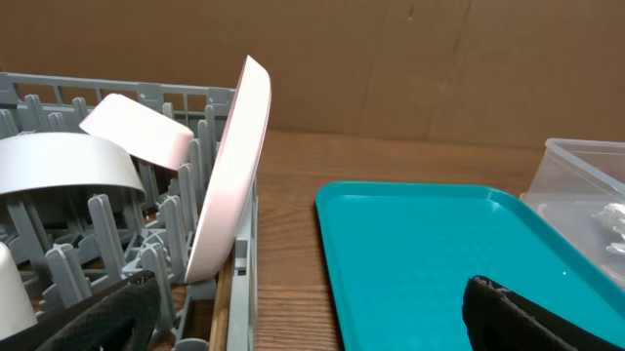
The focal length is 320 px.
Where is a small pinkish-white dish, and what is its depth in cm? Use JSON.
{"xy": [246, 123], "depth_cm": 18.2}
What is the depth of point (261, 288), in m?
0.294
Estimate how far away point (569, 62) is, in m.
0.592
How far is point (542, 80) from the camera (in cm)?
60.5
